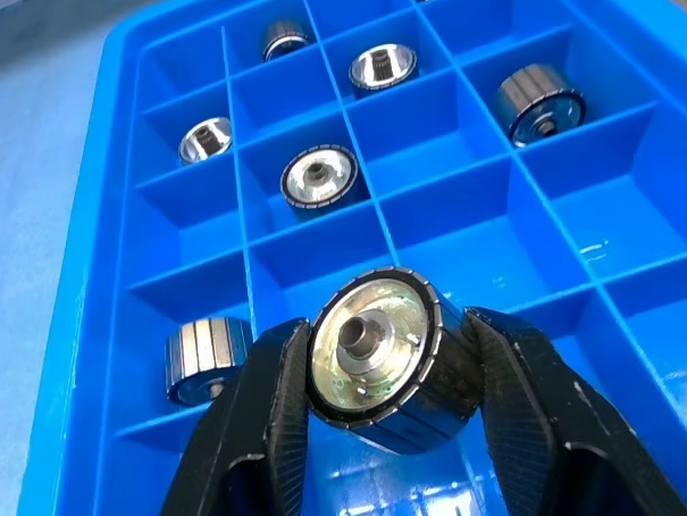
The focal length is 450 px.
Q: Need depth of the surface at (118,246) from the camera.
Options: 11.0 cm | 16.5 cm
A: 16.5 cm
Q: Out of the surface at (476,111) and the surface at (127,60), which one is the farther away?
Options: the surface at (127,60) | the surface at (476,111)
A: the surface at (127,60)
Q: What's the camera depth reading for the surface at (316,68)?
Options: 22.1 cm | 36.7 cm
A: 22.1 cm
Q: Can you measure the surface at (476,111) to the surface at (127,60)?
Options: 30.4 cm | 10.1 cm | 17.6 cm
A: 17.6 cm
